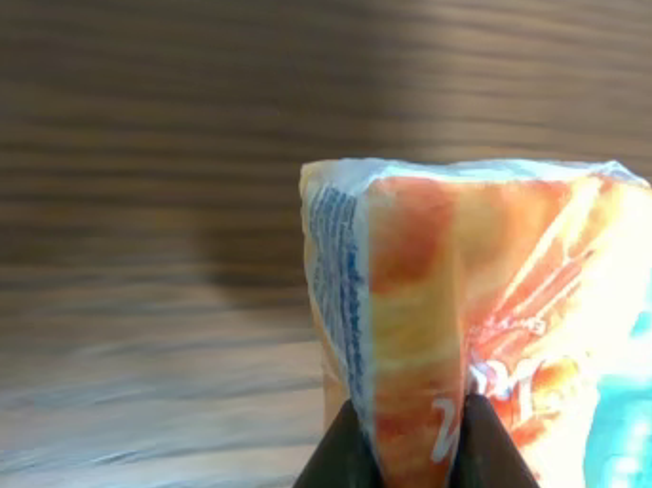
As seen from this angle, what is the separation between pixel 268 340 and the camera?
0.154 metres

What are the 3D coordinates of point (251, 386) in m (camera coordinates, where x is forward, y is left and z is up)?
(0.153, 0.017, -0.034)

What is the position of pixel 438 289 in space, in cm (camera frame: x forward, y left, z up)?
(7.3, -1.3, -0.5)

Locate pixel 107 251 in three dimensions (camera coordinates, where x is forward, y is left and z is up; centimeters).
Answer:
(14.0, 4.6, -0.1)

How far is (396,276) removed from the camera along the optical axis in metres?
0.072

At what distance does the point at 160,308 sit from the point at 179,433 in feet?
0.095

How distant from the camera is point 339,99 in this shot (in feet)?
0.521

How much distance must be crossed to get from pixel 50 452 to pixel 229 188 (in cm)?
6.7

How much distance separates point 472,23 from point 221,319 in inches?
4.27

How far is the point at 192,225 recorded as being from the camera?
147 millimetres

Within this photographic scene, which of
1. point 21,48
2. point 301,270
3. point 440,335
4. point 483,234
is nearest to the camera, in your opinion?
point 440,335

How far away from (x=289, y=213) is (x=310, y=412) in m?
0.051

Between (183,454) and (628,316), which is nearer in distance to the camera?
(628,316)

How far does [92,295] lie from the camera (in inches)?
5.48

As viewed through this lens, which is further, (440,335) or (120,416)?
(120,416)

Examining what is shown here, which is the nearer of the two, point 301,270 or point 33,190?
point 33,190

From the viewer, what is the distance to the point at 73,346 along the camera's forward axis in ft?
0.453

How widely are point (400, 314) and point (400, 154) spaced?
0.100 meters

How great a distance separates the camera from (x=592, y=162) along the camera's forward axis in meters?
0.194

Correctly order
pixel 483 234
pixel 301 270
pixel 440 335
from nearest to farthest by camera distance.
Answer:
pixel 440 335 < pixel 483 234 < pixel 301 270

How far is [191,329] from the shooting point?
14.7 cm

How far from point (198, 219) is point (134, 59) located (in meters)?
0.038

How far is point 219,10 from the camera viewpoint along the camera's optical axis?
0.147m
